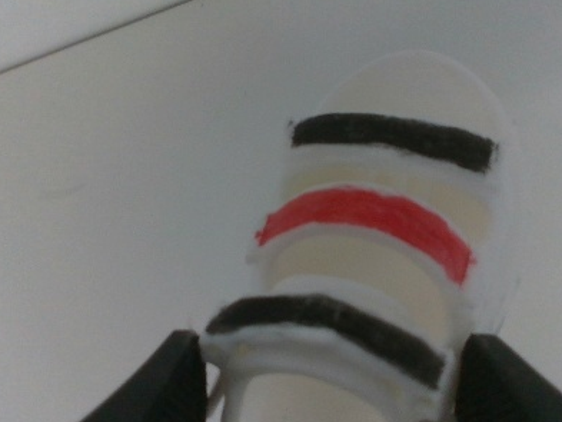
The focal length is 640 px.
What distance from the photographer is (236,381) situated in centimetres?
10.2

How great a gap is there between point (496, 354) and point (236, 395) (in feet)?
0.138

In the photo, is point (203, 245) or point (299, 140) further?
point (203, 245)

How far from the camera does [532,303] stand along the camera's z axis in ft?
0.620

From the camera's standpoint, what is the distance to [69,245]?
0.200 metres

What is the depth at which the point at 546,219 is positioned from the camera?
194mm

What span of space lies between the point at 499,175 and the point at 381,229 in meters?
0.104

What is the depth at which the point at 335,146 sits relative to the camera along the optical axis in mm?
113

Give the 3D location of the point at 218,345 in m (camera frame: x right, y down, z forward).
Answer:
(-0.010, 0.021, 0.103)

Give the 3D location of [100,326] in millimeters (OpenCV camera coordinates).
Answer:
(-54, 35, 195)

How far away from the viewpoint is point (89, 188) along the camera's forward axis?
0.203 metres

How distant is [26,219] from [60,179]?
0.016m

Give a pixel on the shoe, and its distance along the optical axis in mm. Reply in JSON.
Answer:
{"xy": [386, 259], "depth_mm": 105}

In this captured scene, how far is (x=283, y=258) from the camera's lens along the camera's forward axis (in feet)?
0.349

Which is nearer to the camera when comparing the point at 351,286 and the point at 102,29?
the point at 351,286

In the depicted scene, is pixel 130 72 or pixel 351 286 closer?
pixel 351 286

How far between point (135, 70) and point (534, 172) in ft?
0.424

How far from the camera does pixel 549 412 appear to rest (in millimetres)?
86
